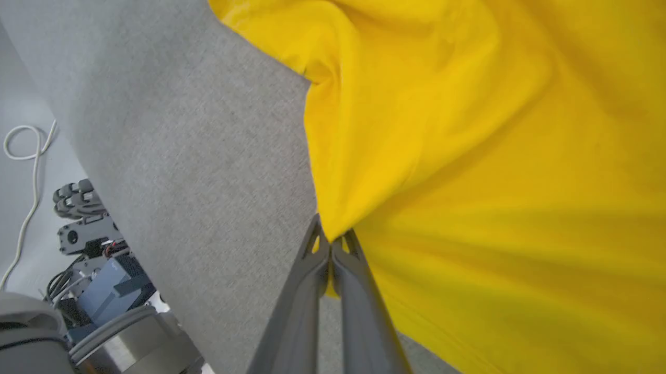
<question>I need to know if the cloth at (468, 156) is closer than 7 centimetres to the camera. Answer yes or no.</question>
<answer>no</answer>
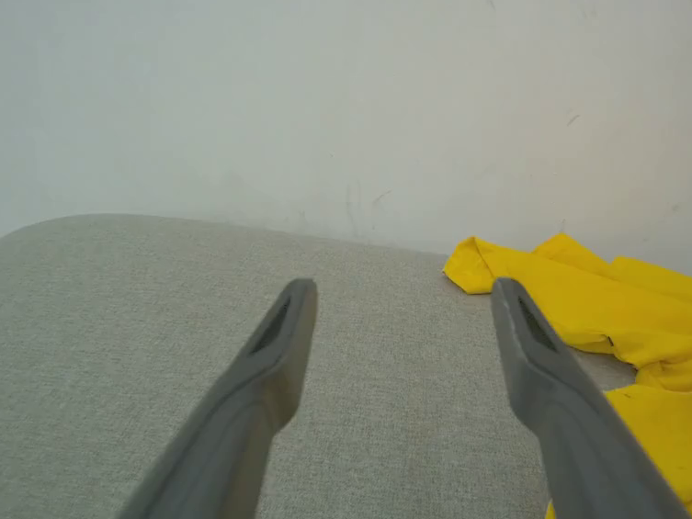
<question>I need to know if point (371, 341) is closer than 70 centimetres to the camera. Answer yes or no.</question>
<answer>yes</answer>
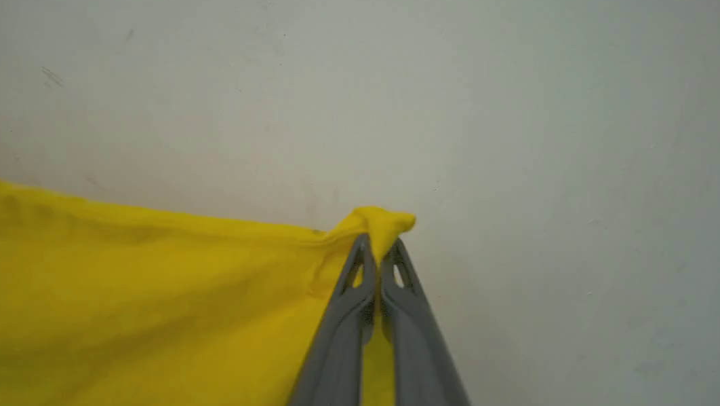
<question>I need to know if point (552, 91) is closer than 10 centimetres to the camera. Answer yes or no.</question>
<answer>no</answer>
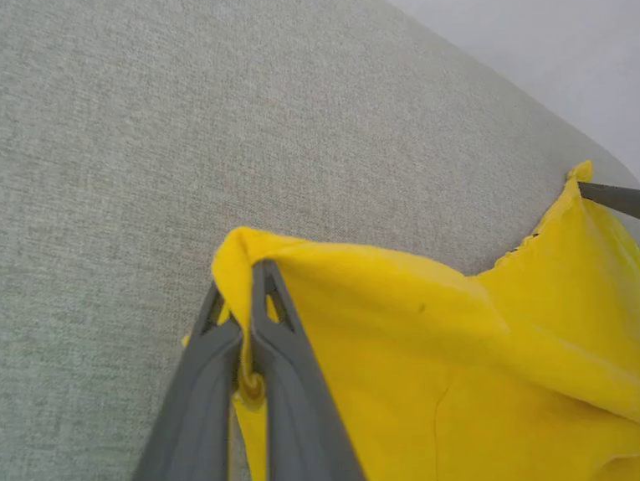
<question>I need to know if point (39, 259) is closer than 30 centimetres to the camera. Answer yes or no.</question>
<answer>yes</answer>
